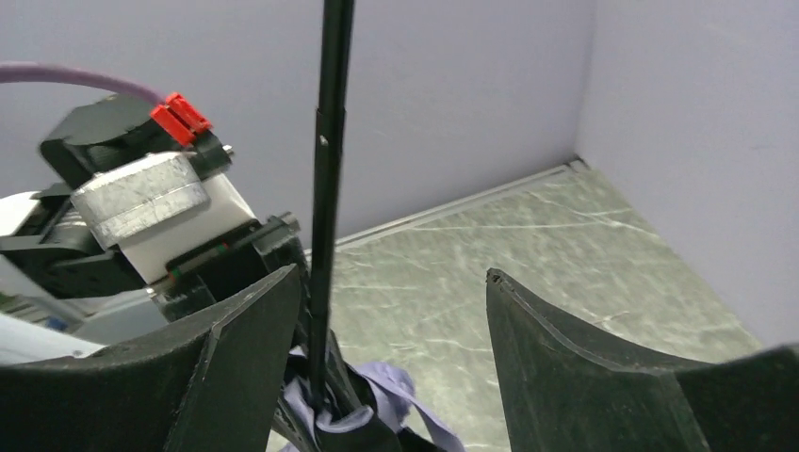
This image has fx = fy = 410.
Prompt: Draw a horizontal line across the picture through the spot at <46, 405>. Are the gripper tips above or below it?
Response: above

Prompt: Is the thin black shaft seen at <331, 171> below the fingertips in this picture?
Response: no

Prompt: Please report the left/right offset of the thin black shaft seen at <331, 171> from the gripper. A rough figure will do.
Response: left 2 cm

